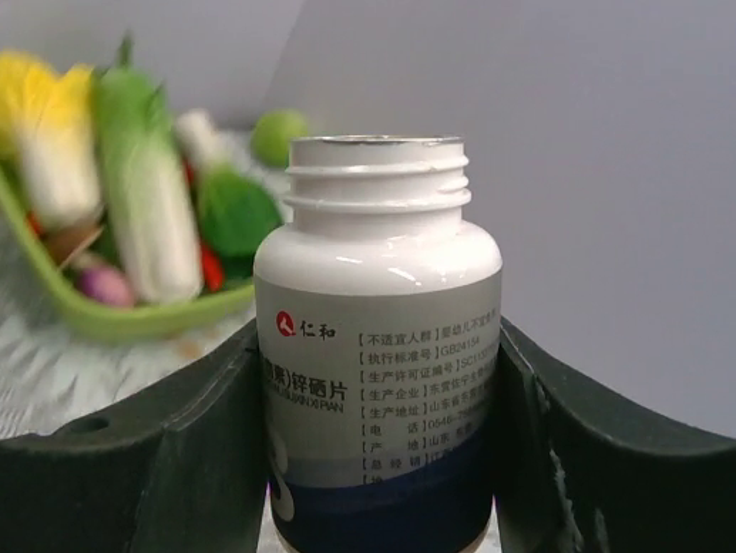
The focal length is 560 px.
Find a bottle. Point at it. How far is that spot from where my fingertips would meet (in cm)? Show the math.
Where the fingertips would meet: at (382, 323), depth ≈ 14.9 cm
Bottle: at (379, 287), depth ≈ 9.1 cm
Ahead = object depth - fingertip depth = 9.1 - 14.9 = -5.8 cm
Right of the fingertips ≈ 0.0 cm
Down from the fingertips ≈ -1.3 cm
Total distance = √(ahead² + right² + down²) = √((-5.8)² + 0.0² + (-1.3)²) = 5.9 cm
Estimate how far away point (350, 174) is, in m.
0.093
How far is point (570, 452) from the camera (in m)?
0.074
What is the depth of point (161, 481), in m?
0.069
